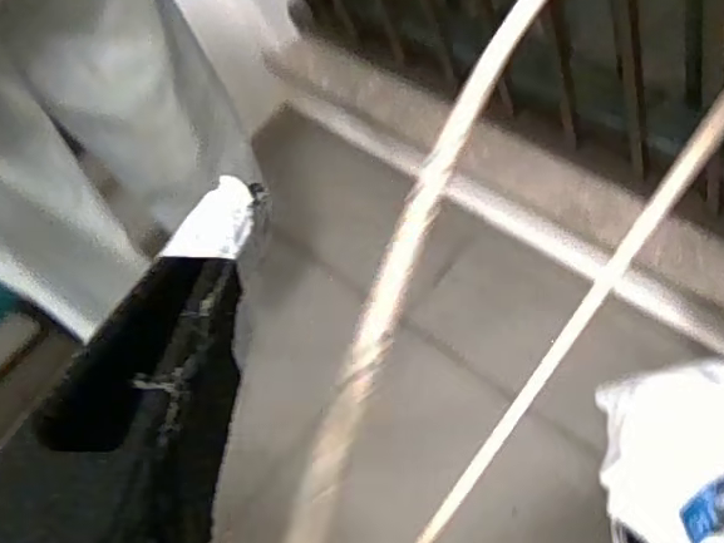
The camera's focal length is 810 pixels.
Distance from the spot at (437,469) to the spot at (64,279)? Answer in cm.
73.3 cm
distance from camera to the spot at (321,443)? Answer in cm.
157.7 cm
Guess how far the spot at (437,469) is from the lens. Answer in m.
1.472 m
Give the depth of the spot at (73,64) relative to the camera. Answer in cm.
98.2 cm
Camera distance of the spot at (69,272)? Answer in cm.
106.0 cm
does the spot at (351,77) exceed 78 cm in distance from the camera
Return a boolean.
true
